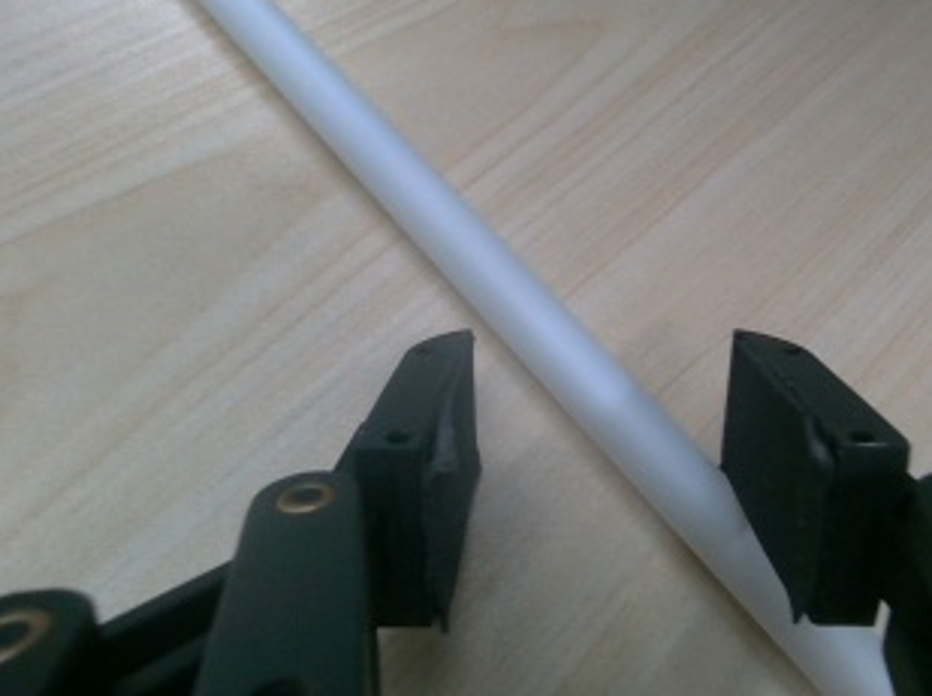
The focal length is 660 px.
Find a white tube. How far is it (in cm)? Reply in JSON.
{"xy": [580, 375], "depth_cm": 11.7}
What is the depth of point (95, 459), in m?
0.104
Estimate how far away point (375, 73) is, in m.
0.144
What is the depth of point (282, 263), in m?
0.122
